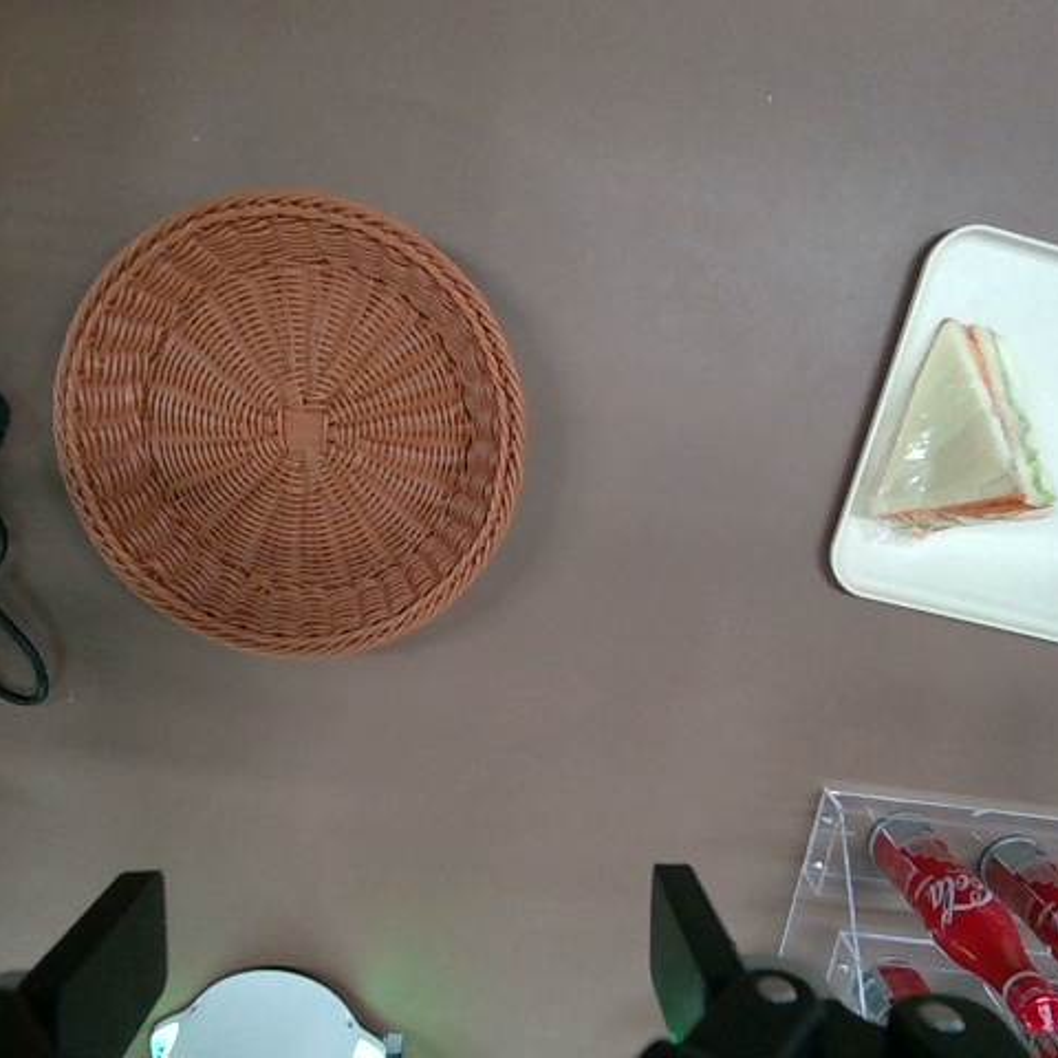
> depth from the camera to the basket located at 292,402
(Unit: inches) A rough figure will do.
22in
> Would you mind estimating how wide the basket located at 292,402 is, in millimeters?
289mm
